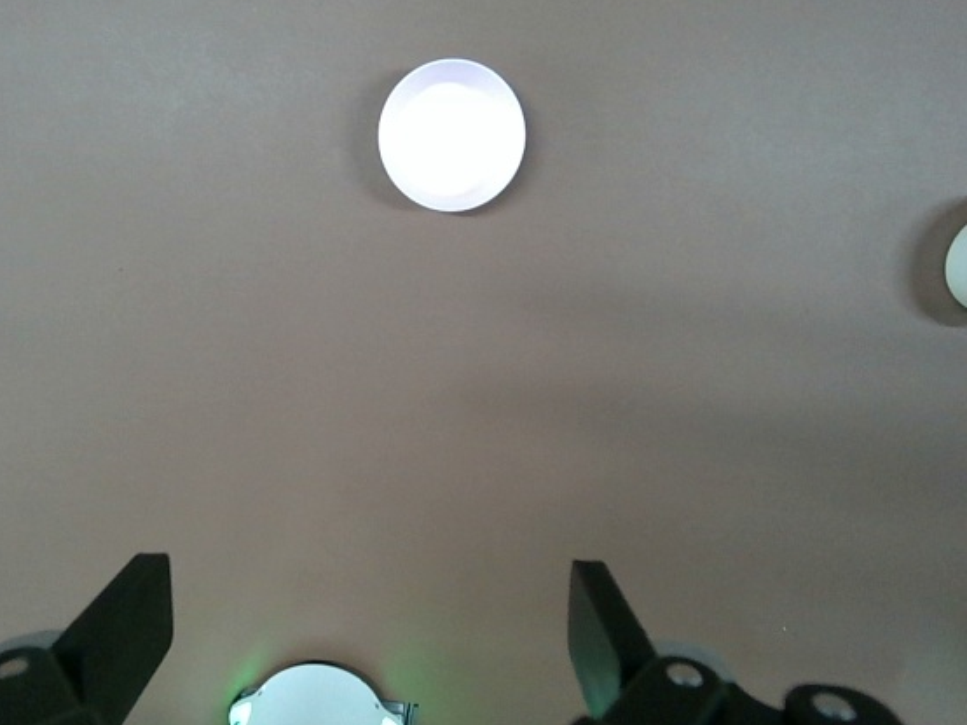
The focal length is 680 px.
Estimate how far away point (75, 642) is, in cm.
11.6
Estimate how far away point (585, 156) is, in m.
0.594
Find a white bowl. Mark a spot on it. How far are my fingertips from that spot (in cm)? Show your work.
Where the fingertips would meet: at (371, 598), depth ~ 16.4 cm
White bowl: at (452, 121), depth ~ 58.3 cm
Forward = object depth - fingertip depth = 58.3 - 16.4 = 41.9 cm
Right of the fingertips ~ 4.4 cm
Down from the fingertips ~ -25.3 cm
Total distance = sqrt(forward**2 + right**2 + down**2) = sqrt(41.9**2 + 4.4**2 + (-25.3)**2) = 49.1 cm
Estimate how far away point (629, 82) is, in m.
0.579
